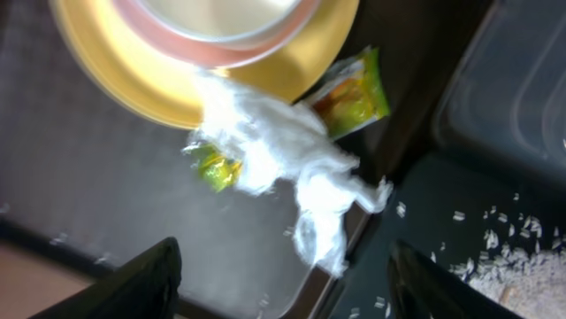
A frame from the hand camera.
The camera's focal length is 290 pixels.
Estimate the distance between the camera and the spot at pixel <471, 275>. Use a full sentence.
The spot at pixel <471, 275> sits 21.3 cm from the camera.
the spot at pixel <290, 165> vs the spot at pixel <405, 132>, which is further away
Use a full sentence.
Ranking the spot at pixel <290, 165> and the spot at pixel <405, 132> by depth, the farther comes out as the spot at pixel <405, 132>.
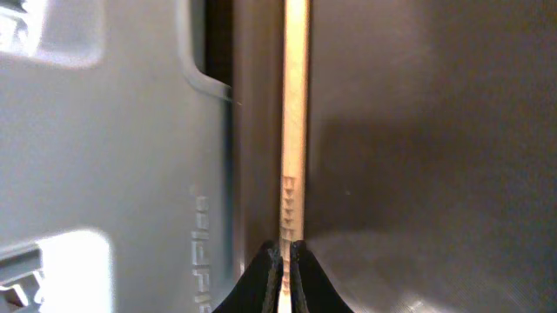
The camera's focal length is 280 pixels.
Estimate the distance between the camera and the spot at pixel <15, 169>. Use a full sentence.
The spot at pixel <15, 169> sits 4.8 cm from the camera.
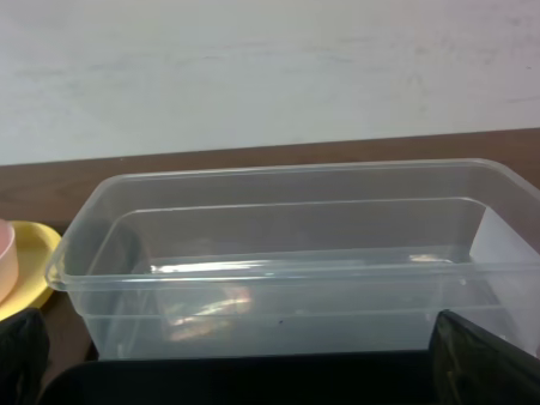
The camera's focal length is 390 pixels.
Estimate the distance between the camera and the spot at pixel <129, 225>. Use a full sentence.
The spot at pixel <129, 225> sits 33.0 cm from the camera.
